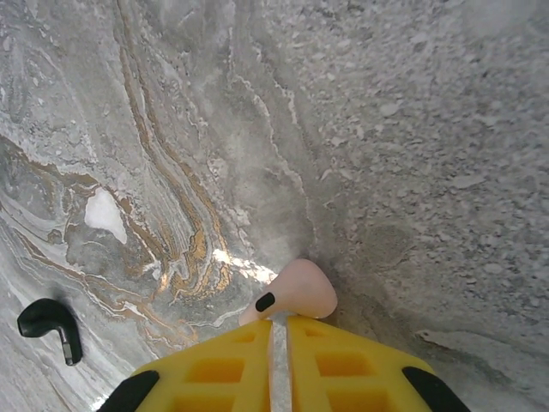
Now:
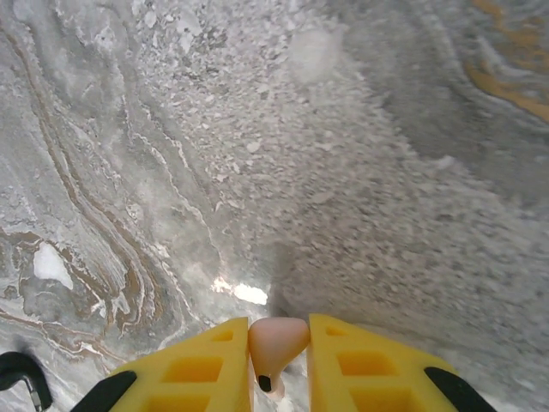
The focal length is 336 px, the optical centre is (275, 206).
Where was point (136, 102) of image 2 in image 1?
[246, 38]
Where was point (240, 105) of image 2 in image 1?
[384, 55]
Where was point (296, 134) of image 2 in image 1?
[451, 100]
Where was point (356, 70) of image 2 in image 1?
out of view
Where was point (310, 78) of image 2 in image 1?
[490, 31]
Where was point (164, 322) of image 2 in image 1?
[227, 295]
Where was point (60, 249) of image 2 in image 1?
[119, 198]
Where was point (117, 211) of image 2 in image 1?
[196, 164]
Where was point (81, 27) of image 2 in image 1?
out of view
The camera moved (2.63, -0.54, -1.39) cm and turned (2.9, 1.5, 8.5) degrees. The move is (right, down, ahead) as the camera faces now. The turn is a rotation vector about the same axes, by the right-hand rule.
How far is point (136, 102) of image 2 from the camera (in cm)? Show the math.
Same point in image 1: (246, 38)
Lens distortion: small
Corrected for the turn = (246, 38) rotated by (-2.9, -1.5, -8.5) degrees = (215, 65)
Shift in x = 215 - 136 = 79 px
Pixels from centre = 215 - 275 = -60 px
Depth = (focal length · move right - pixels from centre · move ahead) / shift = (336 · 2.63 - (-60) · (-1.39)) / 79 = (883.68 - 83.4) / 79 = 800.28 / 79 = 10.1 cm
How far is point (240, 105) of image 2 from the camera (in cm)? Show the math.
Same point in image 1: (384, 55)
Lens distortion: small
Corrected for the turn = (384, 55) rotated by (-2.9, -1.5, -8.5) degrees = (351, 63)
Shift in x = 351 - 240 = 111 px
Pixels from centre = 351 - 275 = 76 px
Depth = (focal length · move right - pixels from centre · move ahead) / shift = (336 · 2.63 - 76 · (-1.39)) / 111 = (883.68 - (-105.64)) / 111 = 989.32 / 111 = 8.9 cm
